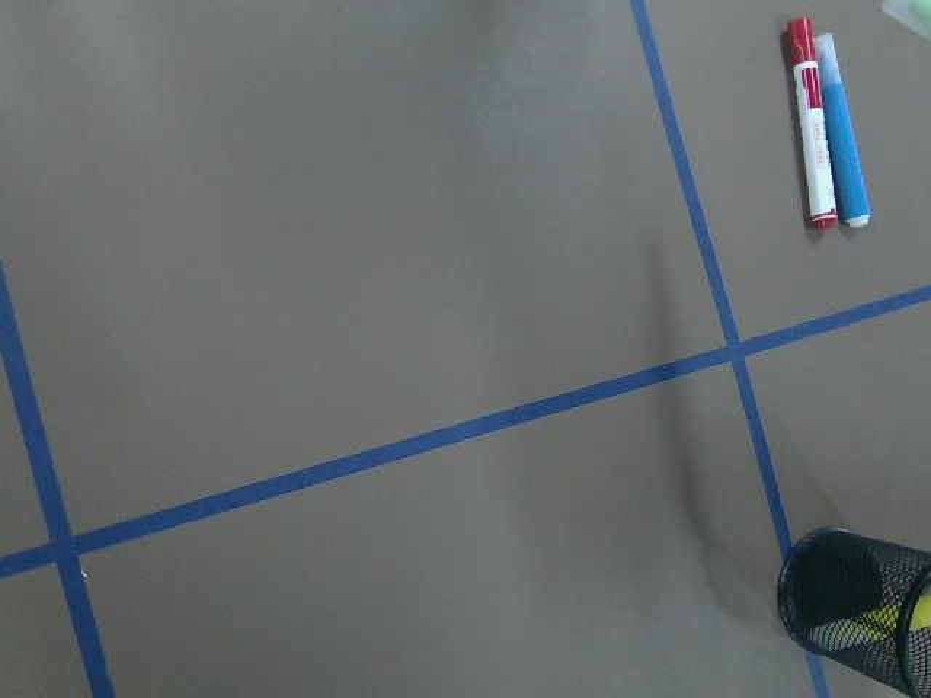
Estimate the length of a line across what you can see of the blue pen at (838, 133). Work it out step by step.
Real size ~ 13.4 cm
Edge pixels: (818, 37), (858, 226)
Size in the image = sqrt((858 - 818)**2 + (226 - 37)**2) = 193 px
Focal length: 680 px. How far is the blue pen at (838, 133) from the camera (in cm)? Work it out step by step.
Depth = focal length * real size / size in the image = 680 * 13.4 / 193 = 47.2 cm
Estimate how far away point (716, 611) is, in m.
0.423
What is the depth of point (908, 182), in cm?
48.5
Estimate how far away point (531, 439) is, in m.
0.400
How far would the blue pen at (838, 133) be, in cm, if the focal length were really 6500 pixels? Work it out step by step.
Depth = focal length * real size / size in the image = 6500 * 13.4 / 193 = 451.3 cm
